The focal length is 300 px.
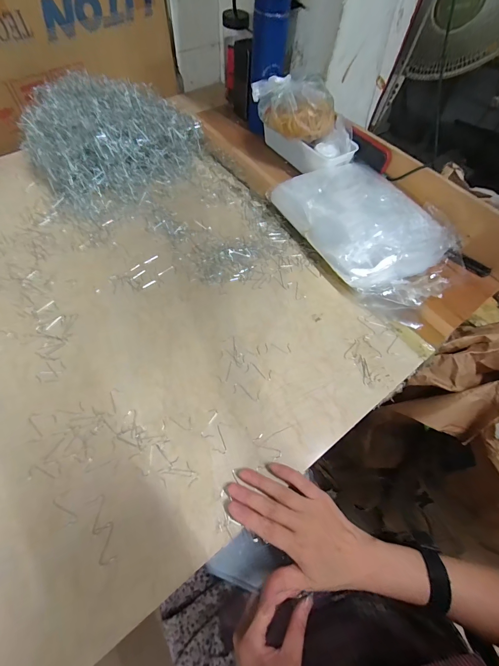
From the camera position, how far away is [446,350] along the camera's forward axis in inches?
19.00

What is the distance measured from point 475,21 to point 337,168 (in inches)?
24.60

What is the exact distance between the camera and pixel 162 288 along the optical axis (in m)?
0.458

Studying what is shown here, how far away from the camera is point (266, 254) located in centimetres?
50.4

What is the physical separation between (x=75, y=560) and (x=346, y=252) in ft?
1.638

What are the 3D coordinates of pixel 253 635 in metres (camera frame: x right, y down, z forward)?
(0.004, 0.298, 0.296)

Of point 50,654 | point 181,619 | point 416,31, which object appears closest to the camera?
point 50,654

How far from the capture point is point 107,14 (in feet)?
1.814

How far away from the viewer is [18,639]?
266mm

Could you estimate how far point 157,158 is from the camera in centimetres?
56.0

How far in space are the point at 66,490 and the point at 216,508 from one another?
16.2 centimetres

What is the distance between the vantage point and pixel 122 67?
61.9cm

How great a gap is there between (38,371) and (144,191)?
0.364 metres

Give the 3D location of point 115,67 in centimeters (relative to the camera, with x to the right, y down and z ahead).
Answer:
(-27.2, -53.9, 61.0)

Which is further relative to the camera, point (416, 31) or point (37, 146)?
point (416, 31)

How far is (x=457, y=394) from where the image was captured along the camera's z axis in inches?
18.98

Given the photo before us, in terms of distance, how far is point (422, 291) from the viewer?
47.4cm

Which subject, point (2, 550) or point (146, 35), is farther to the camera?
point (146, 35)

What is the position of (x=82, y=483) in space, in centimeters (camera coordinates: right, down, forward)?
(-18.2, 16.4, 32.6)

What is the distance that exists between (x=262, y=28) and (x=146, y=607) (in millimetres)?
844

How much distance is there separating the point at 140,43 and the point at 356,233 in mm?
603

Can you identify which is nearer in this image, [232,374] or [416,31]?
[232,374]

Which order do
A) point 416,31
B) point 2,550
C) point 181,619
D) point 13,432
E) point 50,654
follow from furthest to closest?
point 416,31, point 181,619, point 13,432, point 2,550, point 50,654
